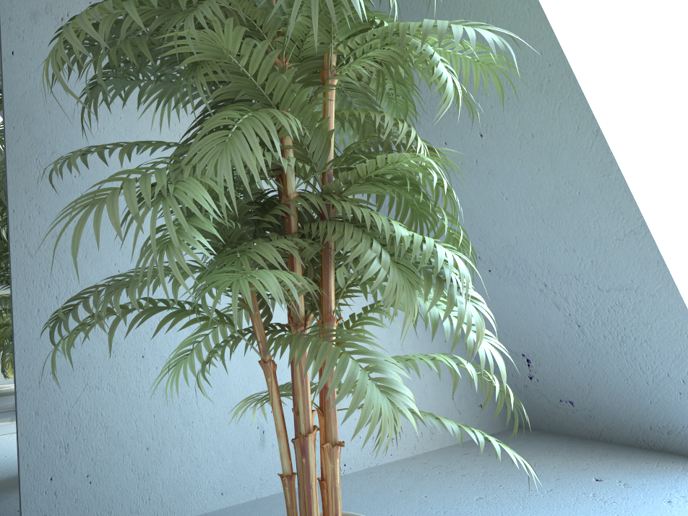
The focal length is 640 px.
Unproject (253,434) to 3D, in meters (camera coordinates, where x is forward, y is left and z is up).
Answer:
(2.36, 0.33, -0.65)

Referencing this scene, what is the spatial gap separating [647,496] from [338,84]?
1.69 meters

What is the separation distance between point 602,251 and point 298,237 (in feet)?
4.33

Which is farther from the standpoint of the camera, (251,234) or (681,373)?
(681,373)

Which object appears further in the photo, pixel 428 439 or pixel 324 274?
pixel 428 439

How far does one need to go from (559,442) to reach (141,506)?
1788mm

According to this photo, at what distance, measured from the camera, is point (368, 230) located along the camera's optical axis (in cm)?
112

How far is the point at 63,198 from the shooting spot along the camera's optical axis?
2.05 m

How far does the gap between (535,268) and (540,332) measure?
36cm

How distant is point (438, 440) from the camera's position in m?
2.89

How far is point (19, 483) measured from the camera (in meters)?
1.93

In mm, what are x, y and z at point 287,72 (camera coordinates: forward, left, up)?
(1145, 101, 330)

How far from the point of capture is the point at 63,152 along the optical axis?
6.74 feet

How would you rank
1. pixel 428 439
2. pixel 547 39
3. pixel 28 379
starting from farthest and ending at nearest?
pixel 428 439 → pixel 28 379 → pixel 547 39

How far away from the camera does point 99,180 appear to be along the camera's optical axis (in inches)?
83.1

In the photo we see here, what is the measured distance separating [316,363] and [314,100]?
53 centimetres

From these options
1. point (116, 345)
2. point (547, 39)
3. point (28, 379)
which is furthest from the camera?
point (116, 345)

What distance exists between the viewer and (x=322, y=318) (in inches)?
50.1

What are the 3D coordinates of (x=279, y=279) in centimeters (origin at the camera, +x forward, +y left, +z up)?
(113, 11, -4)

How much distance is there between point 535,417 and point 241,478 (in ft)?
4.83

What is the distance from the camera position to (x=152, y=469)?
2.14 meters

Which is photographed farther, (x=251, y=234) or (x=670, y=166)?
(x=670, y=166)

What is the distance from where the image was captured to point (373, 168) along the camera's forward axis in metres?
1.22
